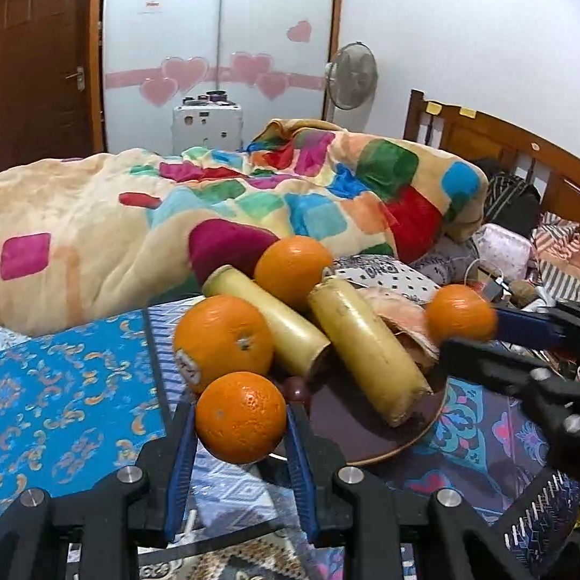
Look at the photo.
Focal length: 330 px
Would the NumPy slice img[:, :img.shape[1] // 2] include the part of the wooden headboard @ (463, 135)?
no

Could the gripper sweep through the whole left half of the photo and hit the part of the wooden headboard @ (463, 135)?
no

